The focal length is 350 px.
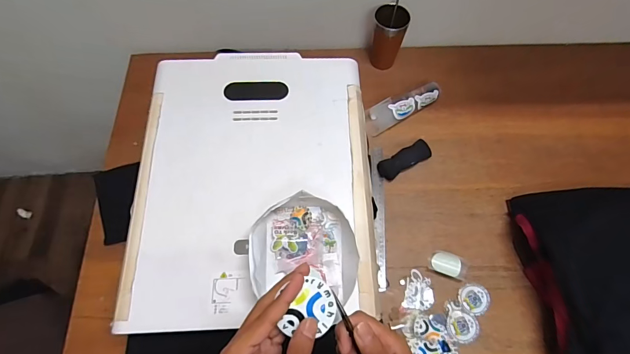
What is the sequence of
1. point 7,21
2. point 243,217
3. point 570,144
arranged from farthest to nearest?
point 7,21 → point 570,144 → point 243,217

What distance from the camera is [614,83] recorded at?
1.049 metres

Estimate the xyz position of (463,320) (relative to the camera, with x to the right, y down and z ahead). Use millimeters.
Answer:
(289, 279, 675)

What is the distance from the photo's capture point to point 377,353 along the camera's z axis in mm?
320

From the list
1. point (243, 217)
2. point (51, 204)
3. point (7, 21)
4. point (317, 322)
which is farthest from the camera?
point (51, 204)

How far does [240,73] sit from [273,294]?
1.623 ft

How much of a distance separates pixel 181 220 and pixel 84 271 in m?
0.288

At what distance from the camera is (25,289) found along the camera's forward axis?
908 millimetres

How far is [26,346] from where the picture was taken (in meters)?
0.851

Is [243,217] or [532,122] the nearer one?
[243,217]

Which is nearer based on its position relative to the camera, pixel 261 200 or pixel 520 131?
pixel 261 200

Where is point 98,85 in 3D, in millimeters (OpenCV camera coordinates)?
(-1003, -426, 1670)

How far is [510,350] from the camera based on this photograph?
65.6cm

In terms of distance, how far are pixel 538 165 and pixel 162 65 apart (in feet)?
2.796

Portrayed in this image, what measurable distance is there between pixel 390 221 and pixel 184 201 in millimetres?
412

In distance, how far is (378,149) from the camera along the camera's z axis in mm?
818

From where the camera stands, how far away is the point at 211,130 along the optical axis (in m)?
0.653

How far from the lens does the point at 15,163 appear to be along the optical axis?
166.1 centimetres

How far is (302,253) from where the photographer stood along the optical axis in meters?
0.555

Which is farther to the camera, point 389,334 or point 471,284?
point 471,284

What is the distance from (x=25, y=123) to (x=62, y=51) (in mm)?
370

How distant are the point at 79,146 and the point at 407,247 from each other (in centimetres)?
164.2

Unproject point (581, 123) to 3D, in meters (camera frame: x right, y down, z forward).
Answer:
(0.632, -0.127, 0.812)
